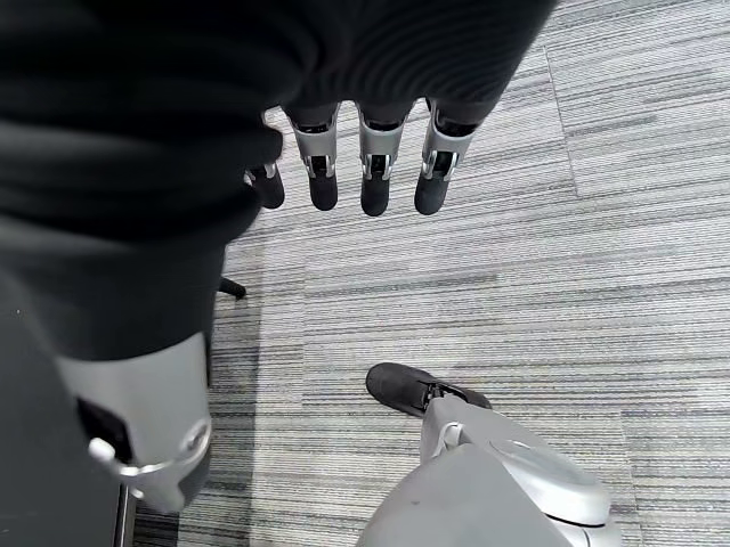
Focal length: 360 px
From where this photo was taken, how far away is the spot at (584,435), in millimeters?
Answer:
approximately 468 millimeters
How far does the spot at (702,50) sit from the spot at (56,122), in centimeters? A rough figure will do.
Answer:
approximately 82 centimeters
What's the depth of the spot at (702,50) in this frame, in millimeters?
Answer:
approximately 525 millimeters
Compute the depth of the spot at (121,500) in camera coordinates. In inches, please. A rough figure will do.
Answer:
approximately 14 inches
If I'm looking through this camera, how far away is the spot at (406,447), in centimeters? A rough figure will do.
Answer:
approximately 52 centimeters
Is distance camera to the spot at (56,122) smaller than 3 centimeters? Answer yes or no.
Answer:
no
